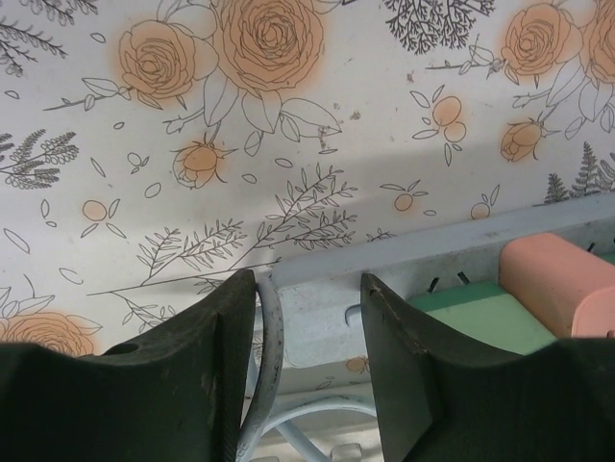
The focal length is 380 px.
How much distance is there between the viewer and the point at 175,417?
6.4 centimetres

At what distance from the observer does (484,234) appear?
0.526ft

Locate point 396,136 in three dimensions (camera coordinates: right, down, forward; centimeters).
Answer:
(3.9, -4.0, 15.8)

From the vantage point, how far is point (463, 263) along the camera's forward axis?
15.2 centimetres

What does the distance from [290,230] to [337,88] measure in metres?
0.063

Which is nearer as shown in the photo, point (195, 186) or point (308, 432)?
point (195, 186)

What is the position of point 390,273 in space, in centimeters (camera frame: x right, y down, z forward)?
(3.5, 1.7, 15.3)

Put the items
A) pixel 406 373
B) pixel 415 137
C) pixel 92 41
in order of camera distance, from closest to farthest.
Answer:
pixel 406 373 → pixel 92 41 → pixel 415 137

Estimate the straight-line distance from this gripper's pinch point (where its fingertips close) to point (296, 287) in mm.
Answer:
6

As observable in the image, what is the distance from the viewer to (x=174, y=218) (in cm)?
16.0

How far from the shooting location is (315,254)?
0.175 meters

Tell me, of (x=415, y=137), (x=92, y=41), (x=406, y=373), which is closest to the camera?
(x=406, y=373)

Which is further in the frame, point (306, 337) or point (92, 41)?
point (306, 337)

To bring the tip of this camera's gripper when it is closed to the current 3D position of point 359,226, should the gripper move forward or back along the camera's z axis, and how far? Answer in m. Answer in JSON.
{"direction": "forward", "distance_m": 0.024}

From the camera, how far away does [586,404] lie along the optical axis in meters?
0.032

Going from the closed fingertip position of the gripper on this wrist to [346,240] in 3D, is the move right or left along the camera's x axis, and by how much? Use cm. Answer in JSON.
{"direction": "right", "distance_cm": 1.9}

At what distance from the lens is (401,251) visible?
16.1 cm

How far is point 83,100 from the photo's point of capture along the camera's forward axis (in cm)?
13.8

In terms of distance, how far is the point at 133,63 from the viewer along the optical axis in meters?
0.135

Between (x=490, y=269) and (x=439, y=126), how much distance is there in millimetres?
63

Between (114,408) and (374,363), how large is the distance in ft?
0.271

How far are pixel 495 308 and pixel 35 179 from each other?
0.183m

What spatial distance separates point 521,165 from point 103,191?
183 mm

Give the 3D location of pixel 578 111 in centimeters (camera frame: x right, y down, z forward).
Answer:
(12.1, -5.3, 16.4)

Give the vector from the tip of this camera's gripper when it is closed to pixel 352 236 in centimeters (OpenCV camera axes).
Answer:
(2.1, -1.7, 2.6)

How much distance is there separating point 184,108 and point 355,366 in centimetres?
15.5

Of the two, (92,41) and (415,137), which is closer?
(92,41)
